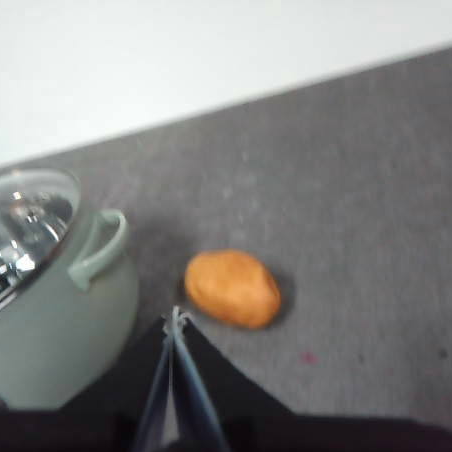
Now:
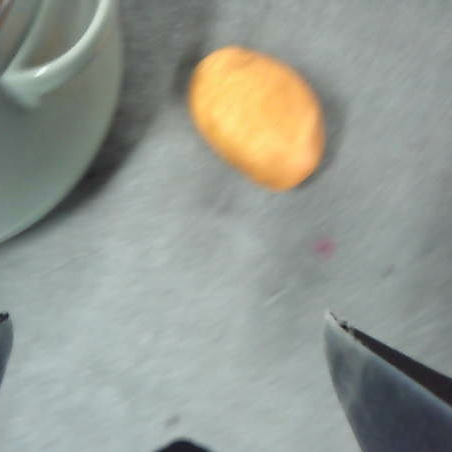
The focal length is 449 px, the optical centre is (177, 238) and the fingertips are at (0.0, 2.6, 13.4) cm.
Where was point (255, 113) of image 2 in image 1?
[224, 274]
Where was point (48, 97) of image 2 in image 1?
[94, 283]
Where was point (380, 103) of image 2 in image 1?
[313, 268]
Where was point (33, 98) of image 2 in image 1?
[85, 281]
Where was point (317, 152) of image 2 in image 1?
[275, 294]
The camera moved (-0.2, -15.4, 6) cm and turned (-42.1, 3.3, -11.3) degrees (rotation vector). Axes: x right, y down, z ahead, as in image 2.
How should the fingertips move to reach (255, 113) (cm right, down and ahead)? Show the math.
Match in image 1: (224, 274)
Lens distortion: small
Corrected for the turn = (224, 274) rotated by (42.1, -3.3, 11.3) degrees = (235, -94)
Disparity in y = -94 - 113 = -207 px
Pixels from centre = -94 - 238 = -332 px
Depth = (focal length * move down - pixels from centre * move ahead) / disparity = (449 * (-15.4) - (-332) * 6) / (-207) = (-6914.6 - (-1992)) / (-207) = -4922.6 / (-207) = 23.8 cm
Right of the camera = (x - centre x) * depth / focal length = (255 - 177) * 23.8 / 449 = 4.1 cm
Down from the camera = (y - centre y) * depth / focal length = (113 - 238) * 23.8 / 449 = -6.6 cm
Offset = (right, down, depth) - fingertips = (4.1, -6.6, 23.8) - (0.0, 2.6, 13.4) = (4.1, -9.2, 10.4) cm
Between the fingers? no
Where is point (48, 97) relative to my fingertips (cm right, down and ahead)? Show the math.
Match in image 1: (94, 283)
Lens distortion: small
Corrected for the turn = (94, 283) rotated by (42.1, -3.3, 11.3) degrees = (72, -121)
Disparity in y = -121 - 97 = -218 px
Pixels from centre = -121 - 238 = -359 px
Depth = (focal length * move down - pixels from centre * move ahead) / disparity = (449 * (-15.4) - (-359) * 6) / (-218) = (-6914.6 - (-2154)) / (-218) = -4760.6 / (-218) = 21.8 cm
Right of the camera = (x - centre x) * depth / focal length = (48 - 177) * 21.8 / 449 = -6.3 cm
Down from the camera = (y - centre y) * depth / focal length = (97 - 238) * 21.8 / 449 = -6.8 cm
Offset = (right, down, depth) - fingertips = (-6.3, -6.8, 21.8) - (0.0, 2.6, 13.4) = (-6.3, -9.4, 8.4) cm
Between the fingers? no
